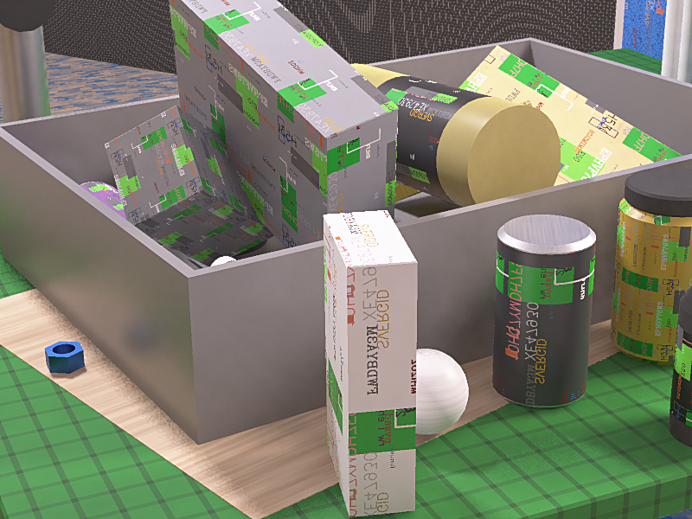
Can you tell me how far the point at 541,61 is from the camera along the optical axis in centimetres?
141.9

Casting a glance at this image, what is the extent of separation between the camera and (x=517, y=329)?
89.7 cm

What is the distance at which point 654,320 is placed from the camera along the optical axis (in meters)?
0.960

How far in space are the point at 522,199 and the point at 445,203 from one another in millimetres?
337

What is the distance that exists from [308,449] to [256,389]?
54mm

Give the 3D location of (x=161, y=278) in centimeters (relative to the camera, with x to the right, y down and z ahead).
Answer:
(-12.1, 1.3, 87.1)

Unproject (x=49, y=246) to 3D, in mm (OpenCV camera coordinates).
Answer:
(-237, -11, 1065)

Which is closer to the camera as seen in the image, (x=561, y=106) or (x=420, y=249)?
(x=420, y=249)

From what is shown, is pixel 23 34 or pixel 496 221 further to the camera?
pixel 23 34

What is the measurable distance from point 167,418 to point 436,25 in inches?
116.31

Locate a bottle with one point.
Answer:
[467, 140]

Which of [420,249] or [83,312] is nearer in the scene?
[420,249]

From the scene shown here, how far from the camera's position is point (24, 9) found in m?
1.278

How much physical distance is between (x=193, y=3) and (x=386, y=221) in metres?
0.312

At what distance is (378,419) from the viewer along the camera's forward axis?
77.3 centimetres

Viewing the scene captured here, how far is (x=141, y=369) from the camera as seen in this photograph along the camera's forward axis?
3.087ft

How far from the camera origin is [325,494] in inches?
32.36

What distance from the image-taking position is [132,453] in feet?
2.854
